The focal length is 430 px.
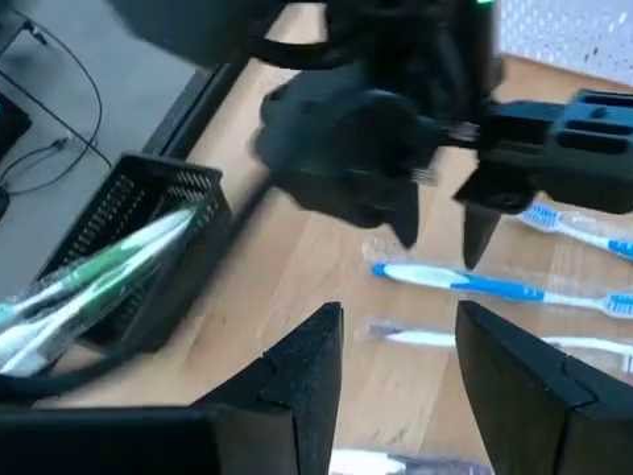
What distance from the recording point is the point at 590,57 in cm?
31.6

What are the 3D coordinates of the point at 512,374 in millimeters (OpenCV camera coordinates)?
(34, 24, 72)

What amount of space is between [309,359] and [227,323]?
0.907 ft

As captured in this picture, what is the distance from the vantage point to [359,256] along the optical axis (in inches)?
12.90

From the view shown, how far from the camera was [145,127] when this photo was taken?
1.900m

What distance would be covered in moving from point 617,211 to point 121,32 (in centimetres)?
267.1

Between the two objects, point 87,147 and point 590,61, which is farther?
point 87,147

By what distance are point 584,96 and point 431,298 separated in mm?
172

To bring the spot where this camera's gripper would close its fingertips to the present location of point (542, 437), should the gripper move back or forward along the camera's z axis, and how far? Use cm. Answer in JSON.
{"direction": "back", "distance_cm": 4.6}

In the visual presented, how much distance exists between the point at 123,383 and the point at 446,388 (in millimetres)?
246

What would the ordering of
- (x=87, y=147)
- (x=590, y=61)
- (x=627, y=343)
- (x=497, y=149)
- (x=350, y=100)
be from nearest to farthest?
(x=350, y=100) → (x=497, y=149) → (x=627, y=343) → (x=590, y=61) → (x=87, y=147)

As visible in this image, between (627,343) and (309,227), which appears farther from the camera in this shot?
(309,227)

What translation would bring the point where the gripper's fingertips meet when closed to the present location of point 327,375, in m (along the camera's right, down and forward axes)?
(-0.018, 0.006, -0.026)

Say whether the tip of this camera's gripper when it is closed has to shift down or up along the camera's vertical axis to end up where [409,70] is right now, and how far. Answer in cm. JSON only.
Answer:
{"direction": "up", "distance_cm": 7.5}

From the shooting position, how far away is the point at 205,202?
0.336 m

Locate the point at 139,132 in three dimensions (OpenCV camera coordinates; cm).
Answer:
(-74.8, -44.6, 189.4)

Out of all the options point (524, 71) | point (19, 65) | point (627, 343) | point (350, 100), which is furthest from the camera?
point (19, 65)

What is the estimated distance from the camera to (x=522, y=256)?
0.935ft

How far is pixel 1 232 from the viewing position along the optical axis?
1.868m

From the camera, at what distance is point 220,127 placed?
0.446 m

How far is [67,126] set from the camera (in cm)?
207.8

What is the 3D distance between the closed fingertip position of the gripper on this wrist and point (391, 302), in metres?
0.199

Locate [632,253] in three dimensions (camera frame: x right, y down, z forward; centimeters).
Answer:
(20.6, 1.1, 25.8)

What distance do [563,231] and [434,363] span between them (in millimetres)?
129

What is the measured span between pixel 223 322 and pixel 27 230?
184.6cm

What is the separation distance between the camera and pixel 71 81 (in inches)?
88.39

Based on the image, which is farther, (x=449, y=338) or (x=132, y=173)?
(x=132, y=173)
